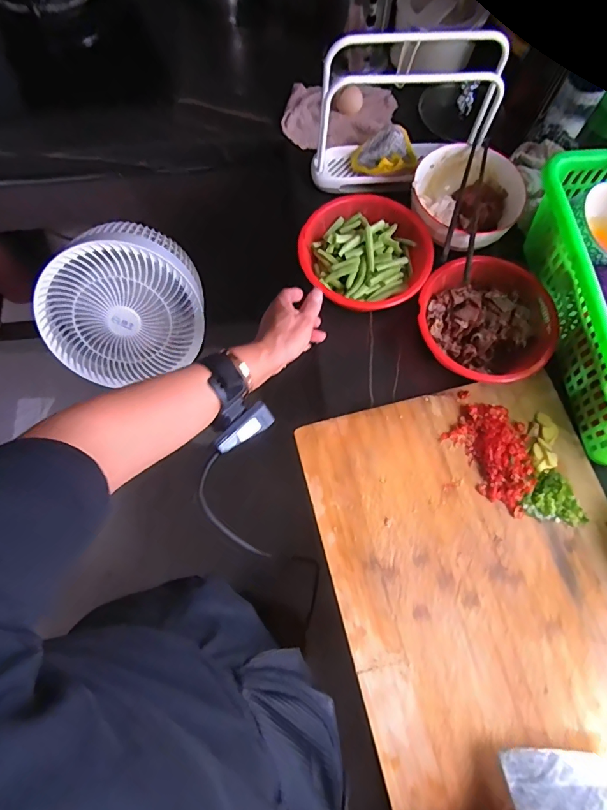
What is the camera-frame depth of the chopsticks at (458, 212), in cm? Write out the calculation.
Edges: (488, 140), (464, 283)
True span parallel to the image plane ≈ 19.6 cm
Span in the image = √((488 − 464)² + (283 − 140)²) = 145 px
Focal length ≈ 430 px
Distance = focal length × true span ÷ span in the image = 430 × 19.6 ÷ 145 = 58.1 cm
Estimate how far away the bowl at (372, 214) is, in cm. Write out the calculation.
Edges: (297, 252), (433, 252)
True span parallel to the image plane ≈ 18.9 cm
Span in the image = 433 − 297 = 136 px
Distance = focal length × true span ÷ span in the image = 430 × 18.9 ÷ 136 = 59.8 cm
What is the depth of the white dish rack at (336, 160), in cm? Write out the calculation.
Edges: (321, 100), (502, 100)
True span parallel to the image plane ≈ 24.6 cm
Span in the image = 502 − 321 = 181 px
Distance = focal length × true span ÷ span in the image = 430 × 24.6 ÷ 181 = 58.4 cm
